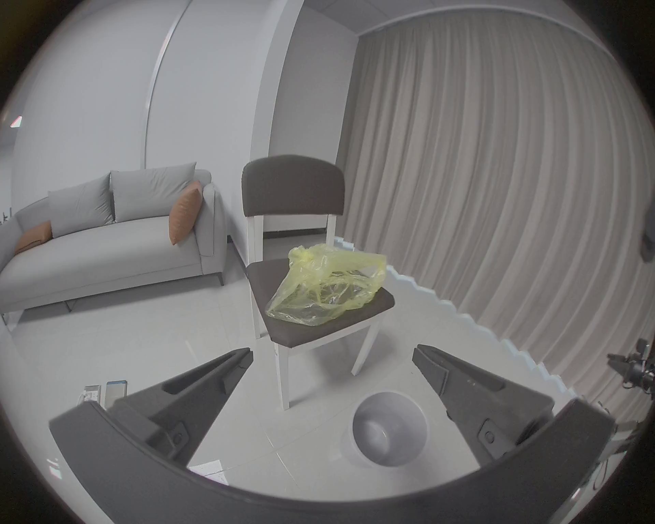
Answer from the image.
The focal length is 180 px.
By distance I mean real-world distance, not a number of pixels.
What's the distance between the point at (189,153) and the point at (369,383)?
208.5 cm

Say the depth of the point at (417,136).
122.1 cm

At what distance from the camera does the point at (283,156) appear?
54.3 cm

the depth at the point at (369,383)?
67.4 cm

